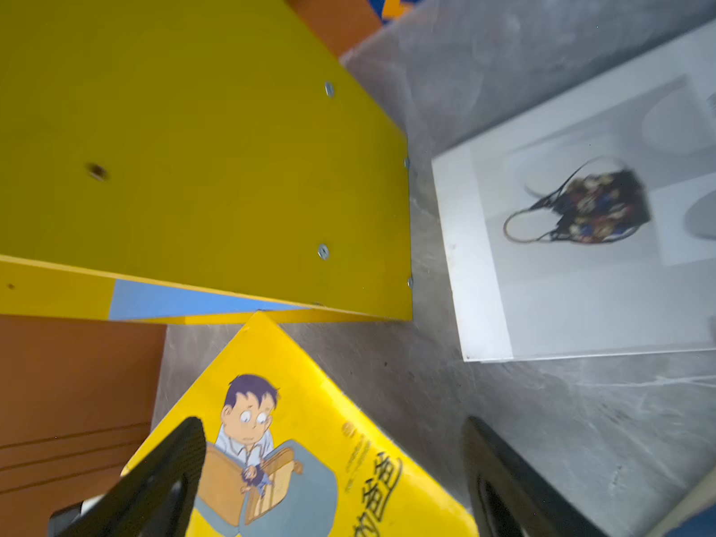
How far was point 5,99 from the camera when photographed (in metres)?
0.088

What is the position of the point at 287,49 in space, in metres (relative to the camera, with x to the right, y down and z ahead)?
(-0.051, -0.145, 0.204)

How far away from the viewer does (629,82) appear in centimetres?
20.9

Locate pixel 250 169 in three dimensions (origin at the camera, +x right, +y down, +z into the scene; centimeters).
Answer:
(-6.3, -5.3, 16.7)

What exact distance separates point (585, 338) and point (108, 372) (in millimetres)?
835

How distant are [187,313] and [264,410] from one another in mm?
168

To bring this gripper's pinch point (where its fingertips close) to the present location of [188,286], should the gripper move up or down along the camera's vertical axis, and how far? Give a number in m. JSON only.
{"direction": "up", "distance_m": 0.040}

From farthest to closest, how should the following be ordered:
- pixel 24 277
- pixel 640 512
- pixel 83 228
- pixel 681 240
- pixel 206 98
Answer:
pixel 24 277 > pixel 640 512 > pixel 681 240 > pixel 206 98 > pixel 83 228

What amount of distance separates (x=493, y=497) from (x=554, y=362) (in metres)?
0.193

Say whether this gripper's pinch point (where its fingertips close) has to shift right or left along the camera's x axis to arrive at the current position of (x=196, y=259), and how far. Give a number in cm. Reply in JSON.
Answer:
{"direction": "left", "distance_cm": 6.7}

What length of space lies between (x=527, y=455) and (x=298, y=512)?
0.173 meters

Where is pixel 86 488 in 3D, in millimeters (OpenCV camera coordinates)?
(-573, 433, 592)

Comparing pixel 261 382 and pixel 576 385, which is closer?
pixel 261 382

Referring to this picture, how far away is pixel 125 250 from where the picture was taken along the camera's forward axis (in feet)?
0.370

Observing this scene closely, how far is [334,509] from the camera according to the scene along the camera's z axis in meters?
0.183

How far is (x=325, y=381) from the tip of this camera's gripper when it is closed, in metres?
0.113

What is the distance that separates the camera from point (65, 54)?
10.2 cm

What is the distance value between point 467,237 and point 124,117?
233 millimetres

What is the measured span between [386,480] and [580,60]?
338mm

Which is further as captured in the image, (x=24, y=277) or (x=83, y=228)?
(x=24, y=277)

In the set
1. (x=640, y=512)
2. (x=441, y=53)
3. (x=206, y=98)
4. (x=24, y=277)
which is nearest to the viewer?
(x=206, y=98)

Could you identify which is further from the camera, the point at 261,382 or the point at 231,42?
the point at 261,382

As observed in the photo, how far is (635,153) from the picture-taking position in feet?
0.659

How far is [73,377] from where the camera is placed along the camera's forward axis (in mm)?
578

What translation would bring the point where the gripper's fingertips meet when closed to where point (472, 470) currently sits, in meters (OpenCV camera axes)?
(0.043, 0.007, -0.002)

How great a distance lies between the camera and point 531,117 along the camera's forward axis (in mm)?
241

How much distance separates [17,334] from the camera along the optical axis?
0.513 m
